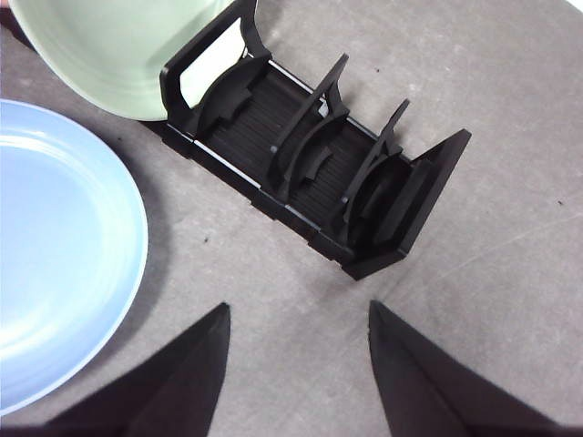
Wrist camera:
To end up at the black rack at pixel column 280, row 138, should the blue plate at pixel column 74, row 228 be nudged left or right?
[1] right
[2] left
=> [1]
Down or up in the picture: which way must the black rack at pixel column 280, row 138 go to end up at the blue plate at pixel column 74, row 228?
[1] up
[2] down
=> [2]
